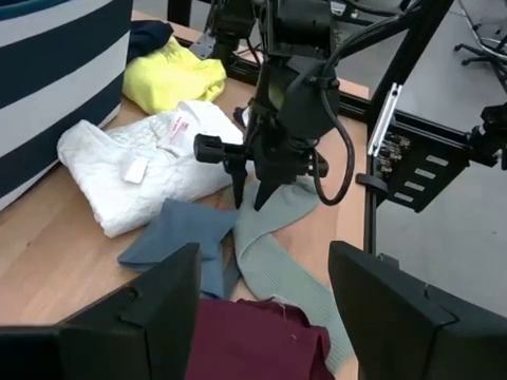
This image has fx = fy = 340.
What is the distance between the camera and the pale grey-green knit cloth at (274, 273), in inches? Reply in plain English. The z-distance from the camera to the pale grey-green knit cloth at (274, 273) is 17.9 in.
What is the distance between the camera and the maroon cloth at (257, 341), in inches? Reply in plain English. The z-distance from the camera to the maroon cloth at (257, 341) is 13.0 in.
What is the distance between the camera and the white cloth at (97, 152), in inches? Reply in plain English. The z-distance from the camera to the white cloth at (97, 152) is 17.8 in.
Is the white cloth at (97, 152) leftward or rightward of the gripper? Reply in plain English. To center on the white cloth at (97, 152), the arm must translate left.
